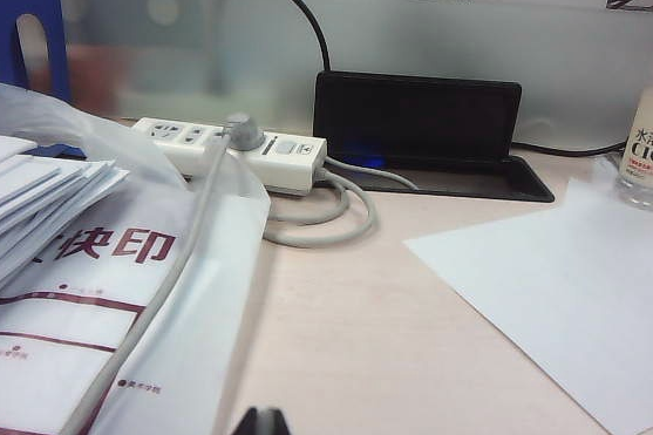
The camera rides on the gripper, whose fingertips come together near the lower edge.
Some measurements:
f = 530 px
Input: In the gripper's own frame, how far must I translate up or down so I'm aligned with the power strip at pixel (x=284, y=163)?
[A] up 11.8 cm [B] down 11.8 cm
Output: [B]
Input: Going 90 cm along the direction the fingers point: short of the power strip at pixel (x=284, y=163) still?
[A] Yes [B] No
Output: [B]
